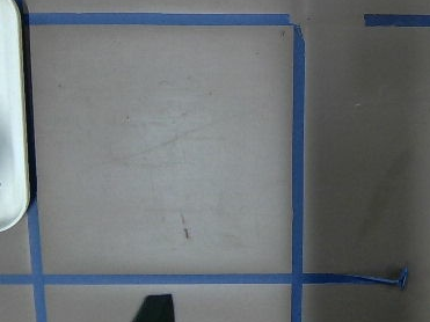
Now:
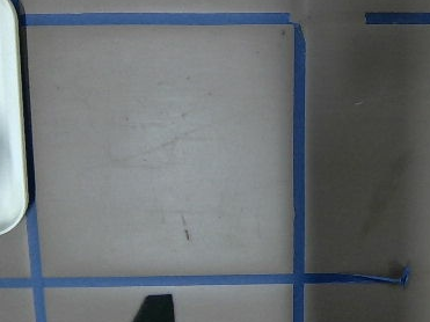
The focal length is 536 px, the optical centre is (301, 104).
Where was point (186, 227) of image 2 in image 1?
[185, 226]
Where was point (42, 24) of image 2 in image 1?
[45, 23]
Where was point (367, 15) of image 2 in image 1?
[367, 17]
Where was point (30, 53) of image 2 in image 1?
[33, 52]
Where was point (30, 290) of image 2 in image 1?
[31, 286]
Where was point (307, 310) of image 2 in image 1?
[305, 311]
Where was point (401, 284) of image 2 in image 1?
[399, 285]
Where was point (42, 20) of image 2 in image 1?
[45, 19]
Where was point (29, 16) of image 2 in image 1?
[32, 15]
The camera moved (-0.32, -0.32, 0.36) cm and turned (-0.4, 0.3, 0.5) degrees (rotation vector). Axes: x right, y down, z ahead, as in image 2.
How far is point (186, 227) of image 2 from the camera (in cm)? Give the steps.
Same point in image 1: (185, 226)
Lens distortion: small
Without the rotation = (185, 226) rotated by (0.4, -0.3, -0.5) degrees = (183, 223)
Disparity in y = 223 - 227 = -4 px, too small to triangulate
Depth: about 48.8 cm
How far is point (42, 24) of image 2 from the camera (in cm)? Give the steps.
Same point in image 1: (45, 23)
Lens distortion: small
Without the rotation = (45, 23) rotated by (0.4, -0.3, -0.5) degrees = (41, 21)
Disparity in y = 21 - 24 = -3 px, too small to triangulate
Depth: about 45.3 cm
